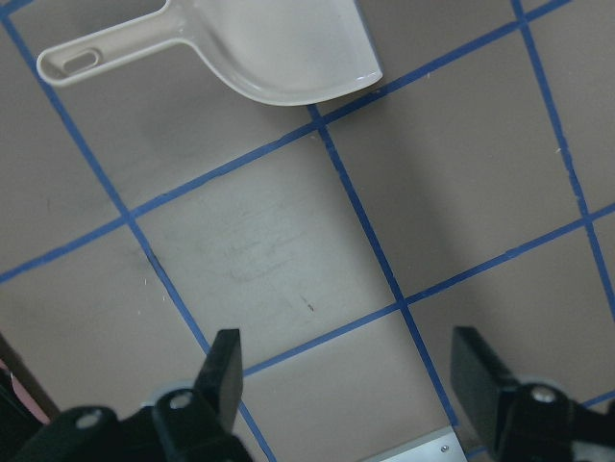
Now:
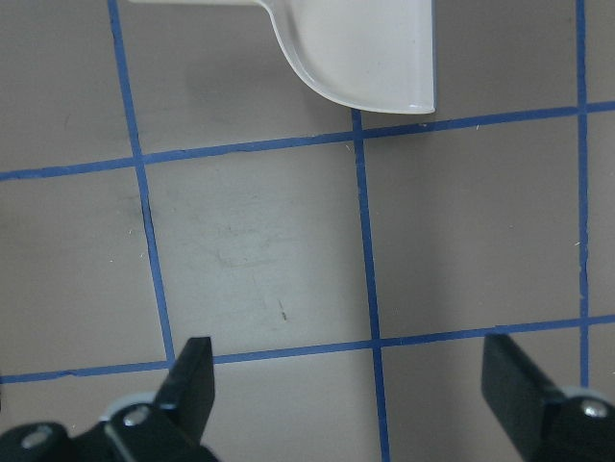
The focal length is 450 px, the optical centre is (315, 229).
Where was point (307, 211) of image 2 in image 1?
[297, 208]
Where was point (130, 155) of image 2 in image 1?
[118, 215]
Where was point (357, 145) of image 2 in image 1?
[322, 132]
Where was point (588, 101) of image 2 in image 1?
[525, 10]
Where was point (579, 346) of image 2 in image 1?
[589, 243]
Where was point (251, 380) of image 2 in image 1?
[301, 373]
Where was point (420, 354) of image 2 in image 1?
[444, 299]
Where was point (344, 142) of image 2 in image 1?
[309, 134]
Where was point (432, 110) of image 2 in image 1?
[380, 75]
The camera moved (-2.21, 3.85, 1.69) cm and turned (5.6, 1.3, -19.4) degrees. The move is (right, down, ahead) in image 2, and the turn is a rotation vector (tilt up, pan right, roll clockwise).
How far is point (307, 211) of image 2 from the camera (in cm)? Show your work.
In image 1: (297, 208)
Lens distortion: small
Corrected for the turn = (297, 208) rotated by (-5.6, -1.3, 19.4) degrees = (288, 245)
Parallax in y = 245 - 211 = 34 px
Pixels from centre = 245 - 229 = 16 px
Depth = (focal length * move down - pixels from centre * move ahead) / parallax = (450 * 3.85 - 16 * 1.69) / 34 = (1732.5 - 27.04) / 34 = 1705.46 / 34 = 50.2 cm
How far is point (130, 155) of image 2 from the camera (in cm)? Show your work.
In image 1: (118, 215)
Lens distortion: small
Corrected for the turn = (118, 215) rotated by (-5.6, -1.3, 19.4) degrees = (116, 192)
Parallax in y = 192 - 155 = 37 px
Pixels from centre = 192 - 229 = -37 px
Depth = (focal length * move down - pixels from centre * move ahead) / parallax = (450 * 3.85 - (-37) * 1.69) / 37 = (1732.5 - (-62.53)) / 37 = 1795.03 / 37 = 48.5 cm
